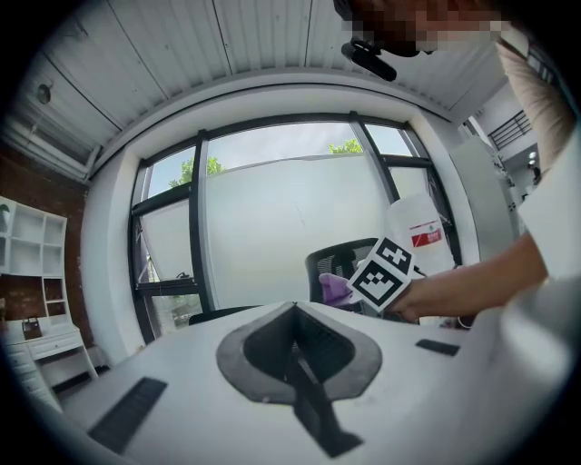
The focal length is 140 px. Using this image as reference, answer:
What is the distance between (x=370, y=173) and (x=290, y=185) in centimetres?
82.1

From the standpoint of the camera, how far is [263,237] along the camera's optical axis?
107.8 centimetres

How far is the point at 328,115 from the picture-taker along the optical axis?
1.256 meters

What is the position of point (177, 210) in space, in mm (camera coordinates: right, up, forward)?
(-1131, 221, 1109)

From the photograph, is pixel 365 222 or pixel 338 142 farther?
pixel 338 142

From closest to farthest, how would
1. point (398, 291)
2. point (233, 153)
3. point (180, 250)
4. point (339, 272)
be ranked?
1. point (398, 291)
2. point (339, 272)
3. point (180, 250)
4. point (233, 153)

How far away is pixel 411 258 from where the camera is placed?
16.7 centimetres

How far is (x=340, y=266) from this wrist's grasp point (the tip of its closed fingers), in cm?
33.3

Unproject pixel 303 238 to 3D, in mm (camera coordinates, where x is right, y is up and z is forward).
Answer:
(92, -47, 1087)

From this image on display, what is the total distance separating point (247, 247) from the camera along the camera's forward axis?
106.4 cm

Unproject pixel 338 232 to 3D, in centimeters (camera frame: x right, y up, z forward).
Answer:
(38.1, -0.3, 110.2)

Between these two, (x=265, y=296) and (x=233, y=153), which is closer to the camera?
(x=265, y=296)

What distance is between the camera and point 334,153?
124.1 centimetres

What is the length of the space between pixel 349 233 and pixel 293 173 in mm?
718

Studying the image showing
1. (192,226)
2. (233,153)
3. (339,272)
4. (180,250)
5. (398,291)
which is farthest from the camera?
(233,153)

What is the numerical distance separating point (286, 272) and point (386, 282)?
0.941 m

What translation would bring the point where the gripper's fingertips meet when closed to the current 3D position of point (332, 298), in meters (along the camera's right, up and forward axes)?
(0.076, -0.083, 0.151)

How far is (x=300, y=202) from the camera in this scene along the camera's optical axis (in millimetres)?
1127

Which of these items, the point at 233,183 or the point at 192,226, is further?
the point at 233,183

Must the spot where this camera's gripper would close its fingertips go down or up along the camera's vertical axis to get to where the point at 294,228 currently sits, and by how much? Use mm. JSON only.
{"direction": "up", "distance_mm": 87}

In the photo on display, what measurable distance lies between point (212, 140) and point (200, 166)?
1.539ft

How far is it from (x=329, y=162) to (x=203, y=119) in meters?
1.352

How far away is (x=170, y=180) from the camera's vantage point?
3.894ft

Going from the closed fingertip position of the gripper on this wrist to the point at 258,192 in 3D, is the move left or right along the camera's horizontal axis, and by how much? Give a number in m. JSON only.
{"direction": "left", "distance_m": 0.299}

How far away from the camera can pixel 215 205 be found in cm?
110.1

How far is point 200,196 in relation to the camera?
1022mm

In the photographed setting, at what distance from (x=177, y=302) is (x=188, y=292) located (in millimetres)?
316
